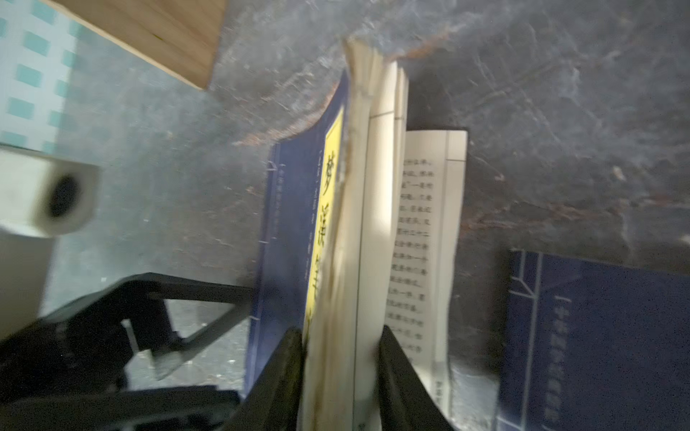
camera depth of point (107,126) (mm): 339
depth reading for point (62,76) (mm): 497
measured depth of point (159,140) (mm): 269
depth of point (339,265) (mm): 87
point (107,126) ↔ point (448,22) distance (mm): 438
farthest of point (81,137) and point (448,22): point (81,137)
depth at point (506,222) (mm): 114
direct distance point (159,140)–point (506,222) (mm): 329
